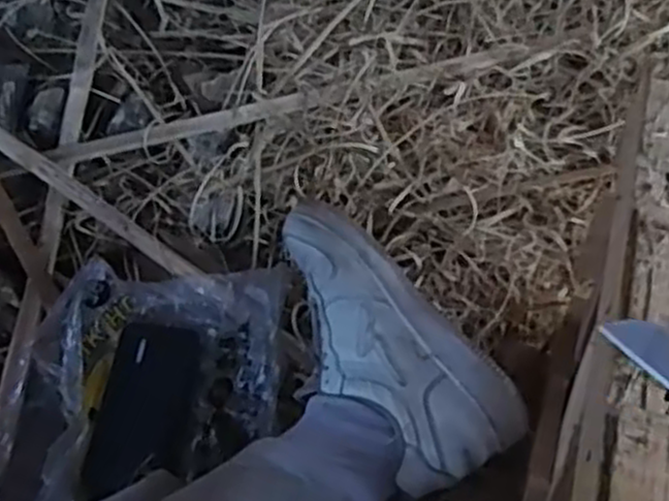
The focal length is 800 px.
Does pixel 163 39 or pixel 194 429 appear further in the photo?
pixel 163 39

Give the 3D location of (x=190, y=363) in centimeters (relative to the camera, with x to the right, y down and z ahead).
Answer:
(-13.6, 10.6, 75.6)

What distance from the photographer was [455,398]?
0.639 m

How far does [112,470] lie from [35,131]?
0.442 meters

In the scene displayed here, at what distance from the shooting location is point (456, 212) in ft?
2.743

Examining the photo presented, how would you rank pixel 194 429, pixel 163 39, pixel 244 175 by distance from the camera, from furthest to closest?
1. pixel 163 39
2. pixel 244 175
3. pixel 194 429

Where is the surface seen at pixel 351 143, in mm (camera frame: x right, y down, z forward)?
(19, -119, 883)

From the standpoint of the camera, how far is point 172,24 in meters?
1.064

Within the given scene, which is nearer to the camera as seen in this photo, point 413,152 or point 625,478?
point 625,478

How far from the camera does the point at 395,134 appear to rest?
877mm

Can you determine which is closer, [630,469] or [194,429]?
[630,469]

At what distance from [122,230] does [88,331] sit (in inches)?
4.81

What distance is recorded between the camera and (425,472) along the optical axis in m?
0.637

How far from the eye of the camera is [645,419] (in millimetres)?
334

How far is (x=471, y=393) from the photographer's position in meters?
0.641

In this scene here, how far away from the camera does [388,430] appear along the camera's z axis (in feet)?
2.072

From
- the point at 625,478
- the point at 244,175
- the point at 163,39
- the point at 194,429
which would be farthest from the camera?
the point at 163,39

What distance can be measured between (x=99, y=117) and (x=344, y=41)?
1.013 feet

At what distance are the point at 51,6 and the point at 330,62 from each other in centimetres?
42.2

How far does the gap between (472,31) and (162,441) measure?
57.3cm

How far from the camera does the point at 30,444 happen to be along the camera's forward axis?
716mm

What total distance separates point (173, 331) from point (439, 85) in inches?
15.62

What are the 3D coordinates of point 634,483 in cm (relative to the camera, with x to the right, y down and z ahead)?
(11.3, 8.8, 31.7)
